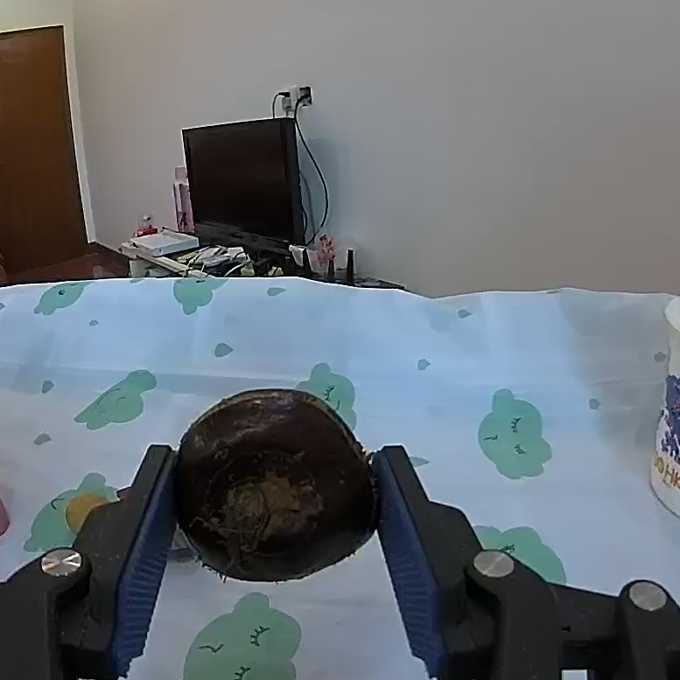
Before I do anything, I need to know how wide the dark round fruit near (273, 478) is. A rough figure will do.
4 cm.
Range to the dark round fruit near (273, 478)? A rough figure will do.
11 cm.
